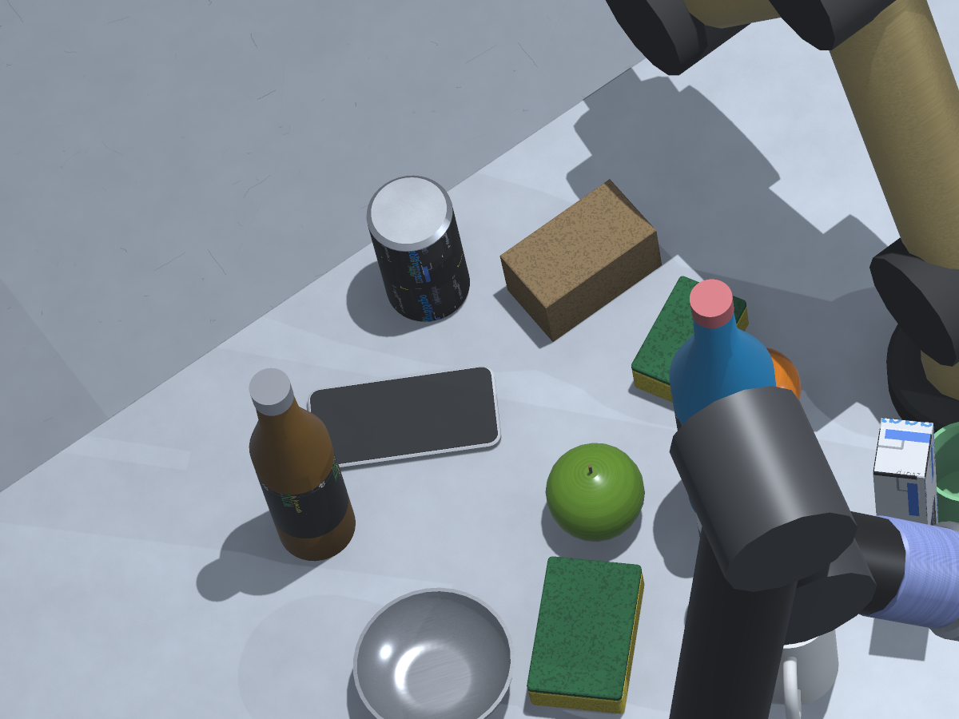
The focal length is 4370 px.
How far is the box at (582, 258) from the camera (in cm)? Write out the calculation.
Physical size ≈ 11.7 cm
Edge pixels: (520, 303), (642, 216)
Apparent size = √((642 - 520)² + (303 - 216)²) = 150 px
Depth = focal length × physical size / apparent size = 4370 × 11.7 / 150 = 340.9 cm
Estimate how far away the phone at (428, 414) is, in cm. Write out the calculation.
Physical size ≈ 13.2 cm
Edge pixels: (327, 429), (497, 405)
Apparent size = √((497 - 327)² + (429 - 405)²) = 172 px
Depth = focal length × physical size / apparent size = 4370 × 13.2 / 172 = 335.4 cm
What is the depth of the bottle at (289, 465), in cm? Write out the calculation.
Physical size ≈ 5.9 cm
Edge pixels: (258, 476), (333, 451)
Apparent size = √((333 - 258)² + (476 - 451)²) = 79 px
Depth = focal length × physical size / apparent size = 4370 × 5.9 / 79 = 326.4 cm
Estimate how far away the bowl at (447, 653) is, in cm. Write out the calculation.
Physical size ≈ 11.9 cm
Edge pixels: (354, 653), (514, 653)
Apparent size = 514 - 354 = 160 px
Depth = focal length × physical size / apparent size = 4370 × 11.9 / 160 = 325.0 cm
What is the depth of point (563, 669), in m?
3.223
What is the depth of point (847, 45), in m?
2.993
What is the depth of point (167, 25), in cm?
456.3
